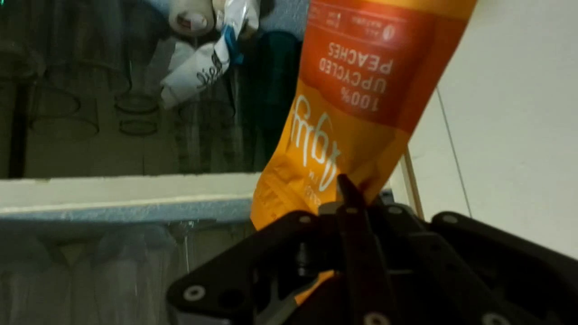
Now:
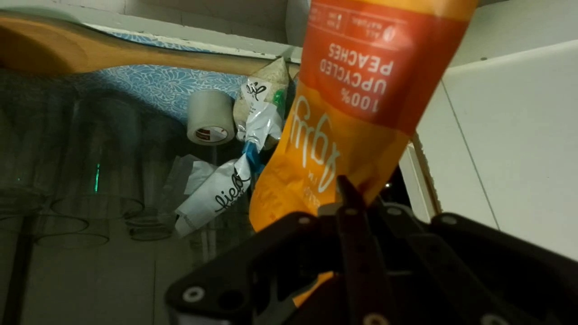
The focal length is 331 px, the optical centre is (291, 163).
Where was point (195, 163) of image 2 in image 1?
[177, 44]
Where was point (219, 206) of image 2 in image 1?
[200, 82]
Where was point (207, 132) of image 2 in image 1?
[188, 19]
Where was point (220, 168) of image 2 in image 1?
[200, 49]
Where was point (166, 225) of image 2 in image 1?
[153, 98]
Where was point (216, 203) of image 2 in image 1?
[197, 80]
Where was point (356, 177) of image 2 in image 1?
on the gripper
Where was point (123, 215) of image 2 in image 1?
[112, 94]
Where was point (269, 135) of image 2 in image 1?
[246, 21]
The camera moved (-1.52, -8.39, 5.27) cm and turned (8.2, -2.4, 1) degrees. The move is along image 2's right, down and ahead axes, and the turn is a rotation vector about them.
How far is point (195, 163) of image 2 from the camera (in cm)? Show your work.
Same point in image 1: (177, 44)
Lens distortion: small
Corrected for the turn = (177, 44) rotated by (-8.2, 2.4, -1) degrees = (195, 98)
Shift in y = 98 - 163 = -65 px
Pixels from centre = 98 - 163 = -65 px
Depth = (focal length * move down - pixels from centre * move ahead) / shift = (331 * (-8.39) - (-65) * 5.27) / (-65) = (-2777.09 - (-342.55)) / (-65) = -2434.54 / (-65) = 37.5 cm
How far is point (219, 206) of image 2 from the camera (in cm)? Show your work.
Same point in image 1: (200, 82)
Lens distortion: small
Corrected for the turn = (200, 82) rotated by (-8.2, 2.4, -1) degrees = (216, 133)
Shift in y = 133 - 206 = -73 px
Pixels from centre = 133 - 163 = -30 px
Depth = (focal length * move down - pixels from centre * move ahead) / shift = (331 * (-8.39) - (-30) * 5.27) / (-73) = (-2777.09 - (-158.1)) / (-73) = -2618.99 / (-73) = 35.9 cm
